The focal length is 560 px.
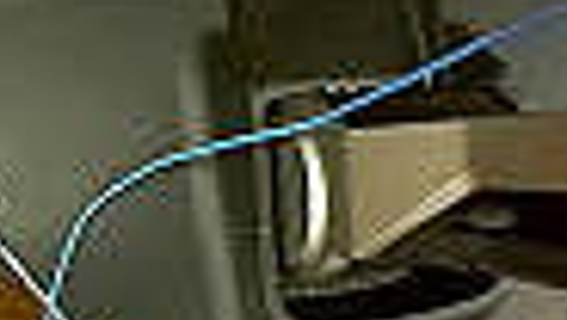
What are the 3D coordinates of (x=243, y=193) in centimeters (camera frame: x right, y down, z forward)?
(-2.8, 2.3, 38.2)

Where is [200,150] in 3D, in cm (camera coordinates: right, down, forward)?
(-5.3, -0.6, 35.4)

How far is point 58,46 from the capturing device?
0.371m

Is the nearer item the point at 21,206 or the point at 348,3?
the point at 21,206

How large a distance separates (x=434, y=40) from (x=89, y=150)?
31.0 centimetres

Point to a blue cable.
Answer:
(120, 187)

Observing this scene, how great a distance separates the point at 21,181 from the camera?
0.352 metres

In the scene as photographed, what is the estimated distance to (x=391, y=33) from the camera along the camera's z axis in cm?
51.8

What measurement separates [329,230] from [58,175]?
0.602ft

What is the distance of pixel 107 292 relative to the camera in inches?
14.39

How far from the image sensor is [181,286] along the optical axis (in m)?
0.385

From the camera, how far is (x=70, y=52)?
374 mm

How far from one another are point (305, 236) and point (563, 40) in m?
0.355

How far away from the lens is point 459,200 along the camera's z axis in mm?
306

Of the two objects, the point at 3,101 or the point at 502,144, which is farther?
the point at 3,101

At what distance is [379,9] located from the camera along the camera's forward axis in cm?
51.5

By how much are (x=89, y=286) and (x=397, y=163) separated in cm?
21.6

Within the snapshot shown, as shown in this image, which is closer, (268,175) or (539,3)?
(268,175)
